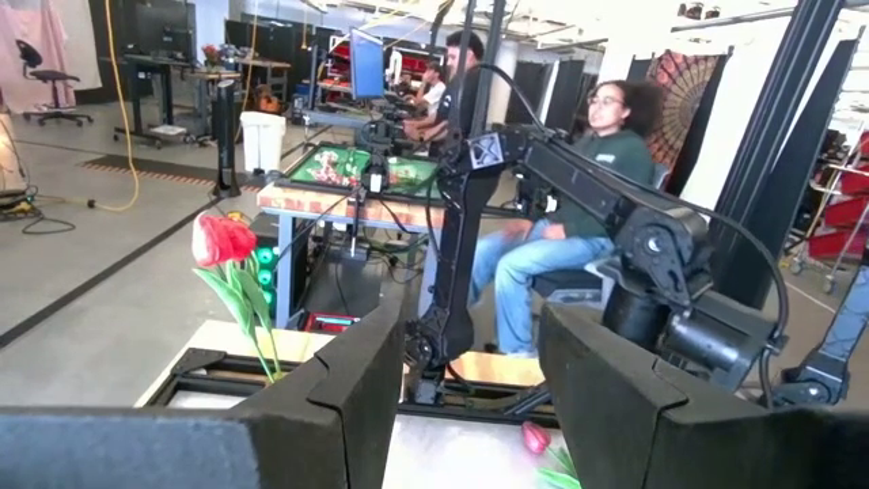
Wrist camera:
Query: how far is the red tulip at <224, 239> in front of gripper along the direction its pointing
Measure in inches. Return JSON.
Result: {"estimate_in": 11.7}
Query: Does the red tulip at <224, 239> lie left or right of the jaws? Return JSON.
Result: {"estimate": "left"}
